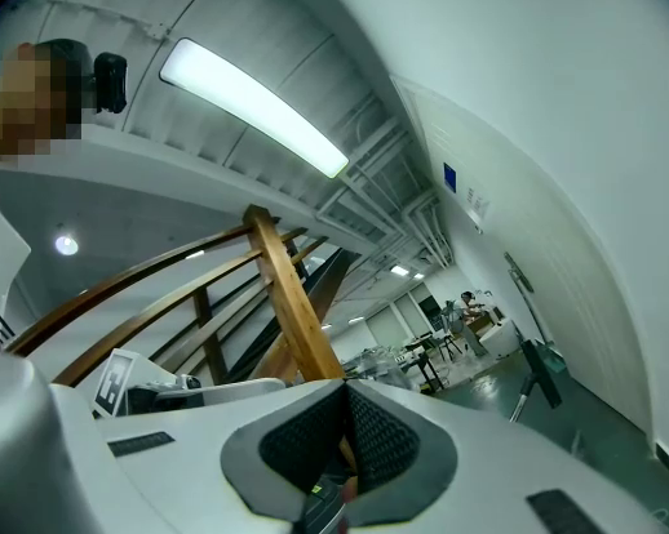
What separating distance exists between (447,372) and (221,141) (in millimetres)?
5083

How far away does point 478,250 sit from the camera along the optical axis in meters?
2.070

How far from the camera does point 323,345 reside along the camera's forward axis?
3.353 feet

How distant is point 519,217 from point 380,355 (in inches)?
57.43

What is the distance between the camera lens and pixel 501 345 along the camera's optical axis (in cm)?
249.6

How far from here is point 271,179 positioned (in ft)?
5.269

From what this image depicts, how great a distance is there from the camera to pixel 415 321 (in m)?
4.788

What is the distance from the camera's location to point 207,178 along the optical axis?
3.641 feet

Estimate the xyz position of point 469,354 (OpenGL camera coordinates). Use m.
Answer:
(3.157, -2.023, -3.722)

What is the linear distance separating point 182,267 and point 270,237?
1.634 metres

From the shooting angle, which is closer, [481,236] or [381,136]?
[381,136]

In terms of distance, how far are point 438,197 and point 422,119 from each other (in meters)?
1.558

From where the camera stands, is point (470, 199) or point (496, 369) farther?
point (496, 369)

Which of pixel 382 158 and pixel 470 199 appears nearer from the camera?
pixel 470 199

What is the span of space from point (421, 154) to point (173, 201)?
230.0 centimetres

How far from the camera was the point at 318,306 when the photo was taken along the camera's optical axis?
147.0 centimetres

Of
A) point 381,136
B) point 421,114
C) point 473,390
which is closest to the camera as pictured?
point 421,114

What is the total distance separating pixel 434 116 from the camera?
840 mm

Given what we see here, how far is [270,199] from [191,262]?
4.958 ft

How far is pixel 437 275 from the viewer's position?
4.657 metres

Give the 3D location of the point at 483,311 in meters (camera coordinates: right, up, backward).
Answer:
(3.234, -0.935, -3.506)

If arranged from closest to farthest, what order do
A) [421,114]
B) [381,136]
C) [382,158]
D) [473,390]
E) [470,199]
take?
1. [421,114]
2. [470,199]
3. [381,136]
4. [382,158]
5. [473,390]

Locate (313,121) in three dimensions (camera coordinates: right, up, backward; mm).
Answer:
(-173, 1103, -1310)
